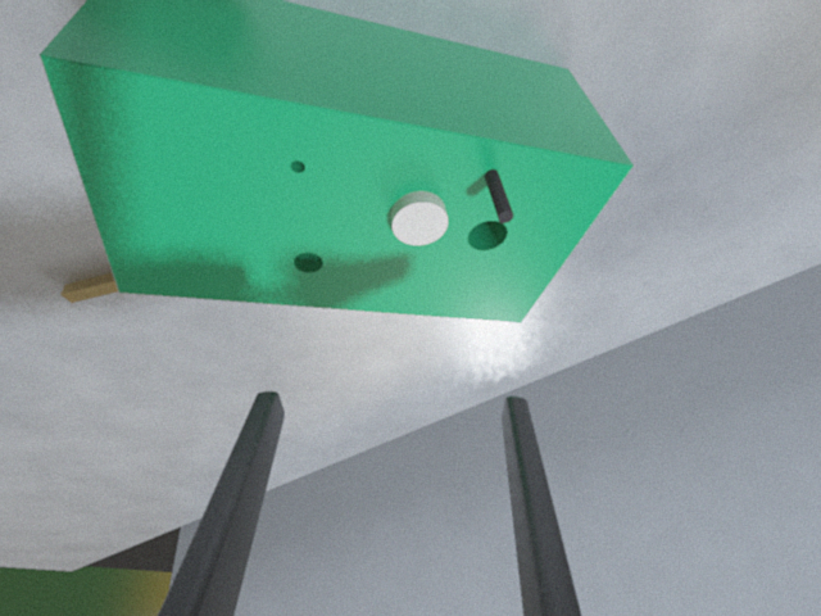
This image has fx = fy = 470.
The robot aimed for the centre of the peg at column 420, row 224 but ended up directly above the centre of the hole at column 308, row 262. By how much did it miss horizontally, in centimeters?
5.0
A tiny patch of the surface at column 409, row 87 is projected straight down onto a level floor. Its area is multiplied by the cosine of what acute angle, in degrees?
90
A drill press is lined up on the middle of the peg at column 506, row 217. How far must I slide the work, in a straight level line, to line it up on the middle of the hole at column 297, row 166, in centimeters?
6.7
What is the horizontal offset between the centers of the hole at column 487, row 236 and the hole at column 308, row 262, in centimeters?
7.4
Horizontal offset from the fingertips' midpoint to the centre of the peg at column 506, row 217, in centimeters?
4.7
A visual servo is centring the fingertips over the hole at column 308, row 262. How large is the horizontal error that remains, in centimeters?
3.3
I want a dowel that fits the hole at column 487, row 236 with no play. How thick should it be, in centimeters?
1.6
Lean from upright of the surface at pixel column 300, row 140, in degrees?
90
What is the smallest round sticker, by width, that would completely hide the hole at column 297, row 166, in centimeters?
0.5
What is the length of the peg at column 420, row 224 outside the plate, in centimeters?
0.6
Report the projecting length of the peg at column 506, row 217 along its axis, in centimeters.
2.3
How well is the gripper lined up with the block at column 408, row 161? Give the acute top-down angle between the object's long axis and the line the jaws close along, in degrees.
16
